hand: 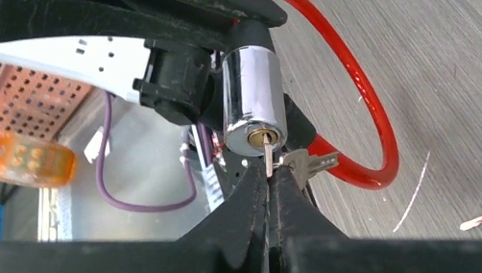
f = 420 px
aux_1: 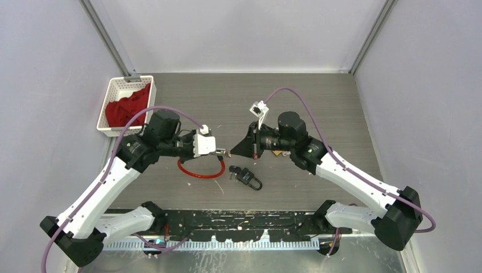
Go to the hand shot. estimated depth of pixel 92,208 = 0.750 m
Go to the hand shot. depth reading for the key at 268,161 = 0.144 m
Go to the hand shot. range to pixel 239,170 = 0.522 m
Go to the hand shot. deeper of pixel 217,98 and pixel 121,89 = Pixel 217,98
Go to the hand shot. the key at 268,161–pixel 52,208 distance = 0.821 m
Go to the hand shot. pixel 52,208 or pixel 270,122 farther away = Pixel 52,208
